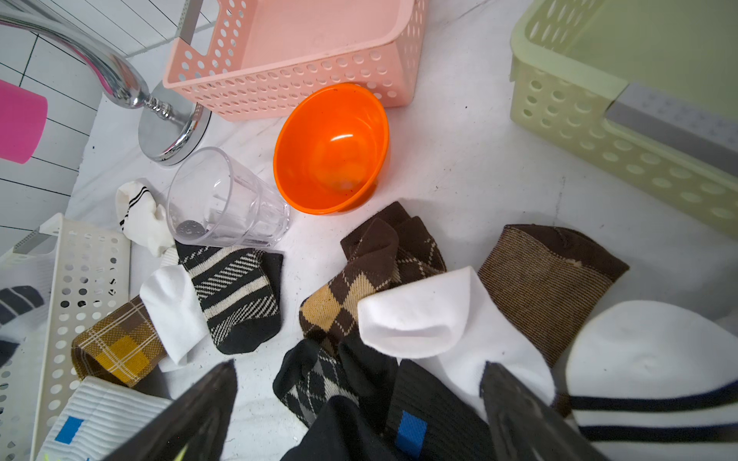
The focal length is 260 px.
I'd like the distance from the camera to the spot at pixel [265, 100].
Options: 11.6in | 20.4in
11.6in
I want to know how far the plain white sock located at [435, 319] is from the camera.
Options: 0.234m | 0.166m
0.166m
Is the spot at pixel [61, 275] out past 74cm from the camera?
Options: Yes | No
No
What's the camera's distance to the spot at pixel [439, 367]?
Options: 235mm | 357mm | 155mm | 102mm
155mm
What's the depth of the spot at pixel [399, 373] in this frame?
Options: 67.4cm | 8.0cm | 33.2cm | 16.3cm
16.3cm
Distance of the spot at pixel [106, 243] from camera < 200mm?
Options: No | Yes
No
